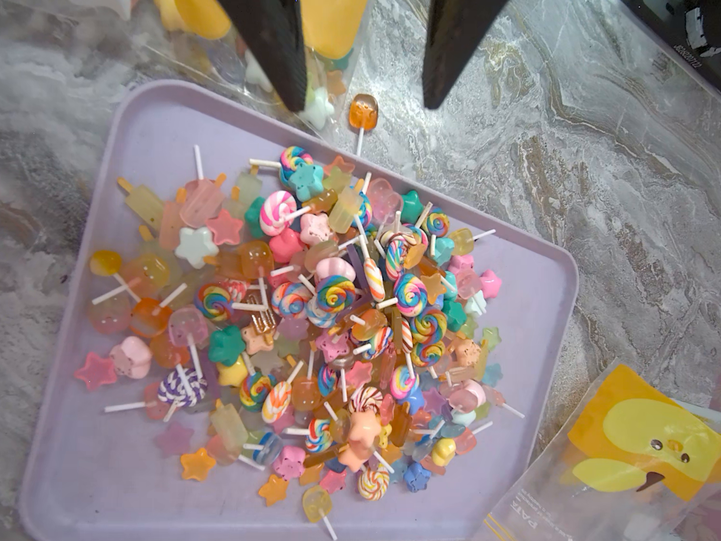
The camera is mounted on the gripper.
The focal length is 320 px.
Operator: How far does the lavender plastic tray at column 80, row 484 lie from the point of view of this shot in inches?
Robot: 8.0
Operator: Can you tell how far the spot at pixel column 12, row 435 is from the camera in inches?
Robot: 7.6
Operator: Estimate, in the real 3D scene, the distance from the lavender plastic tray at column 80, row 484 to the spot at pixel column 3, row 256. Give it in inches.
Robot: 5.3
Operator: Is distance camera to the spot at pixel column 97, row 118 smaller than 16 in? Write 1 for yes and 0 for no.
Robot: 1
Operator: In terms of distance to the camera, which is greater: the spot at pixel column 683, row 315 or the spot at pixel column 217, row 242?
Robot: spot at pixel column 683, row 315
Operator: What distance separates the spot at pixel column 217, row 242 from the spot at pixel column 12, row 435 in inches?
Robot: 6.2
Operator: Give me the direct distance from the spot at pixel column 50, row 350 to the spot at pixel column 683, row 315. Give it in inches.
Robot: 24.4
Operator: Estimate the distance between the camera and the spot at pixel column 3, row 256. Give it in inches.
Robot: 7.3
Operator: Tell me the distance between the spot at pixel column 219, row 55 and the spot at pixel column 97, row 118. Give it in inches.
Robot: 3.1
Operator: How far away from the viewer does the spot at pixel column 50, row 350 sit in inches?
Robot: 7.7
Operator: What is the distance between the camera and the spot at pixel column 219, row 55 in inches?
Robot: 7.8
